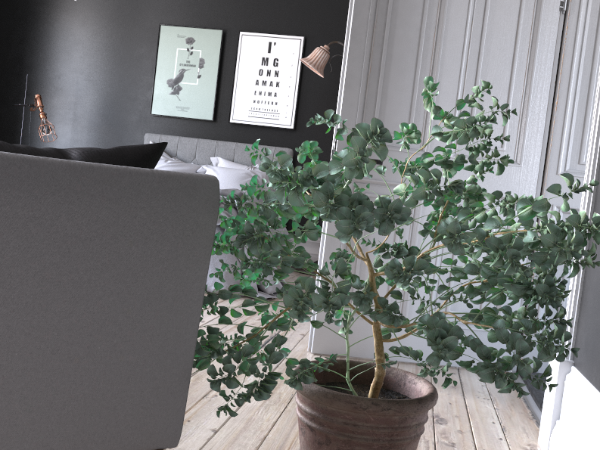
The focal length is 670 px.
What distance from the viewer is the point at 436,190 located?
3.90 ft

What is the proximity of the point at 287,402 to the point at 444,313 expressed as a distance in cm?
129

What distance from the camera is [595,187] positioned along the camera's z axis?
2.23 meters

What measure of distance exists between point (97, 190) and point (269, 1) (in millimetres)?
7114

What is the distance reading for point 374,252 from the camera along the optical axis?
157cm

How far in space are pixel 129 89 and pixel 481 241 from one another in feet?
24.3

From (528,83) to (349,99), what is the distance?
3.03 feet

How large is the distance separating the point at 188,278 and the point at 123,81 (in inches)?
289

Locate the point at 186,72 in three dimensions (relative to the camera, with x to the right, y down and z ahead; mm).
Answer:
(-1334, -1798, 7916)

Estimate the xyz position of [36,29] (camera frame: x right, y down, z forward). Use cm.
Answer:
(-323, -240, 829)

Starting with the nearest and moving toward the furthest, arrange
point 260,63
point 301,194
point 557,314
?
point 301,194 → point 557,314 → point 260,63

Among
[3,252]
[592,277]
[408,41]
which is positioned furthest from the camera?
[408,41]

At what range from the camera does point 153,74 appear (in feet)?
26.4

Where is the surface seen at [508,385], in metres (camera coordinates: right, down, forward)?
(0.41, 0.31, 1.31)

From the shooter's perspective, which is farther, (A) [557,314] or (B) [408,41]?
(B) [408,41]

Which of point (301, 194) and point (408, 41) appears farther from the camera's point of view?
point (408, 41)

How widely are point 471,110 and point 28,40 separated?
670cm

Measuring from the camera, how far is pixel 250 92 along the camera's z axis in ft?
25.5

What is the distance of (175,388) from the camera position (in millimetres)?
1295

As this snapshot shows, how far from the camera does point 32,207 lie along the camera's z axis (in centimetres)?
105

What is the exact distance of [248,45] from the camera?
306 inches

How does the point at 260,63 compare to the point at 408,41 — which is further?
the point at 260,63

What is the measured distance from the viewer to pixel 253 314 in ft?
5.09
